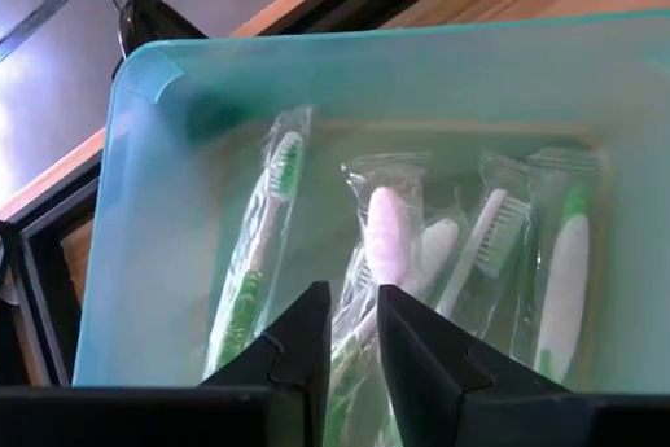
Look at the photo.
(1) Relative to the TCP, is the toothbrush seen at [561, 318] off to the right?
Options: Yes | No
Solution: Yes
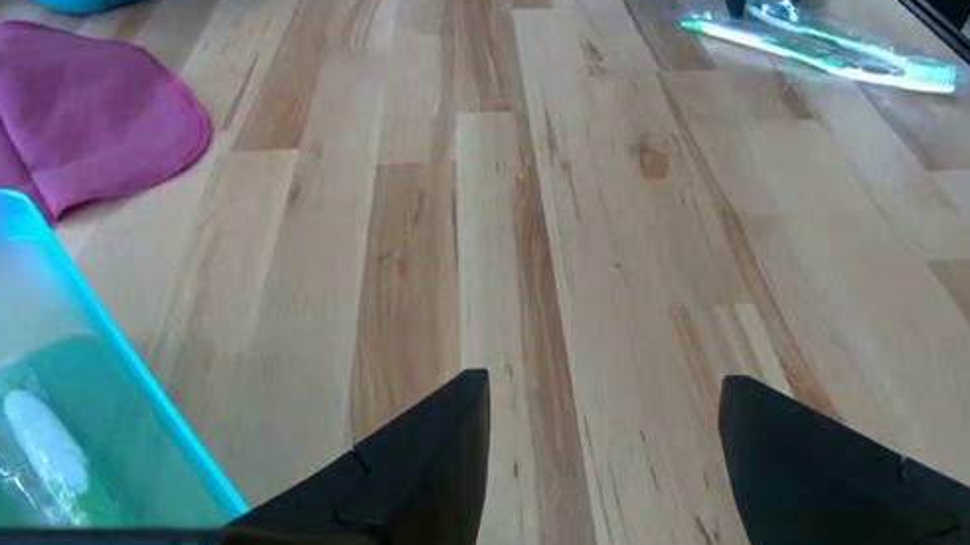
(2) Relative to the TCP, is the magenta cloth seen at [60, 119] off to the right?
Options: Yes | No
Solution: No
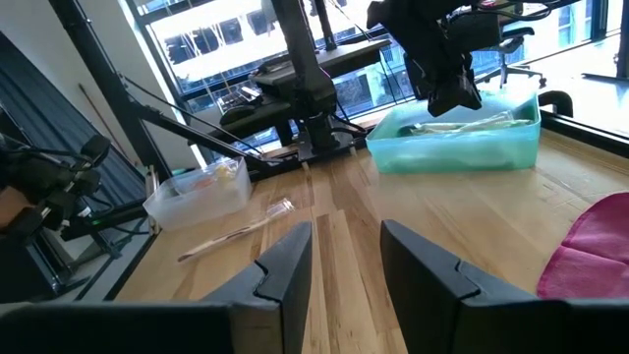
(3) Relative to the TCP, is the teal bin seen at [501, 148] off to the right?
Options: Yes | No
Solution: Yes
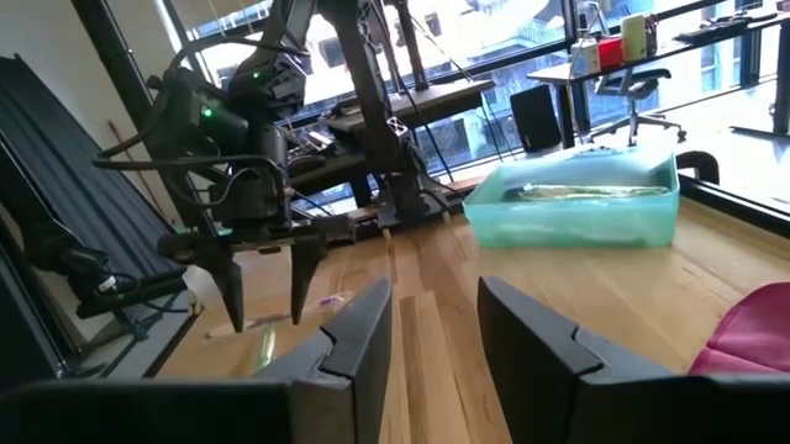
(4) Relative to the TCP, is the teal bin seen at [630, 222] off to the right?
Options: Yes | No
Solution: Yes
